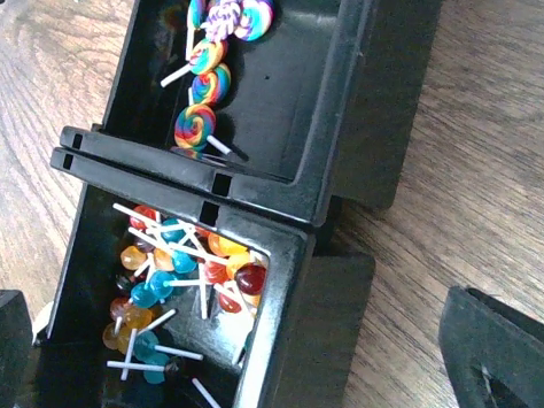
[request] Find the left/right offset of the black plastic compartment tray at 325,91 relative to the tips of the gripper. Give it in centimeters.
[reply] right 2.5
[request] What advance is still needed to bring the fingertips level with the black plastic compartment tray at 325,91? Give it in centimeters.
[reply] 4.9
